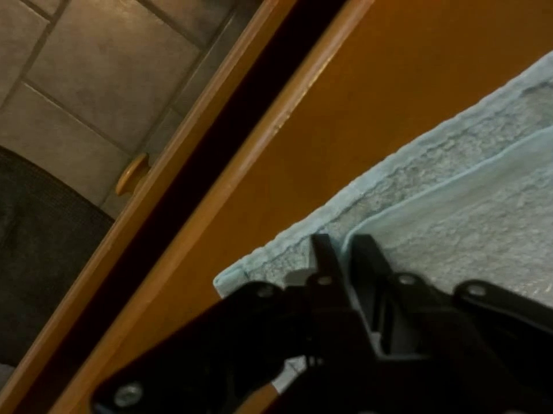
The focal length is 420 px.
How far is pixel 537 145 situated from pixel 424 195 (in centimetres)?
4.8

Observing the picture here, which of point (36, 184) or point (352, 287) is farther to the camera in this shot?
point (36, 184)

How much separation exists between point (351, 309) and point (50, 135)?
112.6 centimetres

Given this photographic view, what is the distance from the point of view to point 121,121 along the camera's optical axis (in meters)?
1.04

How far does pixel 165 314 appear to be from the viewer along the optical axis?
0.634 ft

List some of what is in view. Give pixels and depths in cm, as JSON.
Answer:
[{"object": "towel", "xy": [519, 224], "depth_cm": 18.0}]

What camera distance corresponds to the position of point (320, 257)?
0.15 metres

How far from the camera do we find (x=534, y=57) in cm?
16.7

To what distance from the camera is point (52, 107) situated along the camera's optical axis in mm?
1025

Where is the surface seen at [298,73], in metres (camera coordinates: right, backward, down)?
(0.009, -0.174, -0.055)

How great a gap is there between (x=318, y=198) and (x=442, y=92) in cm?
6.5

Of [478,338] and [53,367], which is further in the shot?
[53,367]

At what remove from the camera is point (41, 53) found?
38.66 inches

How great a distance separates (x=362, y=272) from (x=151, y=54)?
979 millimetres

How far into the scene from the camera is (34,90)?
1012 millimetres

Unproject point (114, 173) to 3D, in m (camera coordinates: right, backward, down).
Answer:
(-0.418, -1.083, -0.085)

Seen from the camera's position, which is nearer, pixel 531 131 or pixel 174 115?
pixel 531 131

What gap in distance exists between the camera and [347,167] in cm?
17.7
